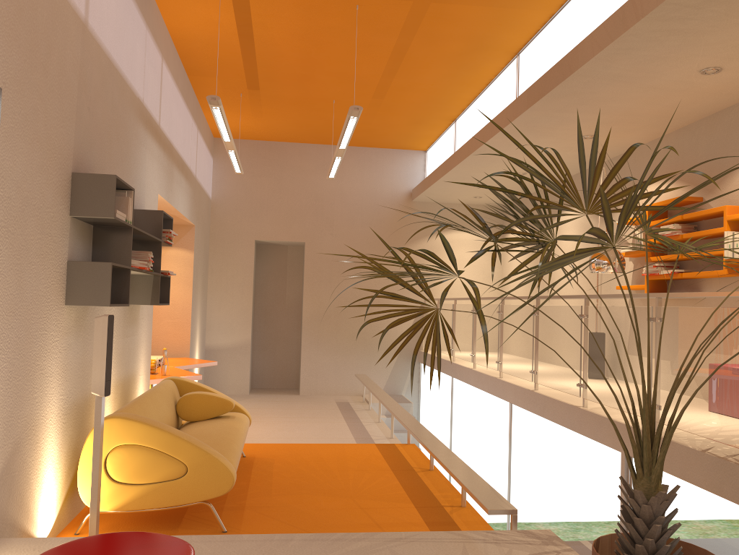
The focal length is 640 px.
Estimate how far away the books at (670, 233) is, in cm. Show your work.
Endpoints: (660, 234), (682, 232)
Actual size ≈ 20.4 cm
Size in pixels = √((682 − 660)² + (234 − 232)²) = 22 px
Depth = focal length × actual size / size in pixels = 640 × 20.4 / 22 = 593.5 cm
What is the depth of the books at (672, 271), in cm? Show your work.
Endpoints: (658, 274), (684, 271)
Actual size ≈ 24.8 cm
Size in pixels = √((684 − 658)² + (274 − 271)²) = 26 px
Depth = focal length × actual size / size in pixels = 640 × 24.8 / 26 = 610.5 cm
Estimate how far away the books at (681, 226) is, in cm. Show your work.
Endpoints: (661, 226), (697, 227)
Actual size ≈ 34.4 cm
Size in pixels = √((697 − 661)² + (227 − 226)²) = 36 px
Depth = focal length × actual size / size in pixels = 640 × 34.4 / 36 = 611.6 cm
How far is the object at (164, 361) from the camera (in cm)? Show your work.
Endpoints: (165, 347), (165, 375)
Actual size ≈ 29.6 cm
Size in pixels = 375 − 347 = 28 px
Depth = focal length × actual size / size in pixels = 640 × 29.6 / 28 = 676.6 cm
